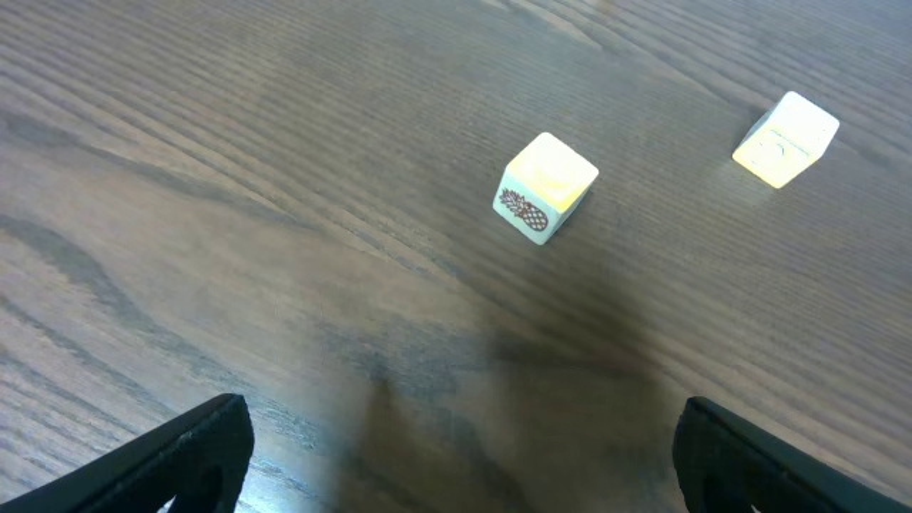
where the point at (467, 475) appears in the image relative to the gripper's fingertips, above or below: Below.
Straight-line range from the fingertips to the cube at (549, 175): 116 mm.
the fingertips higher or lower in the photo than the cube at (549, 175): Lower.
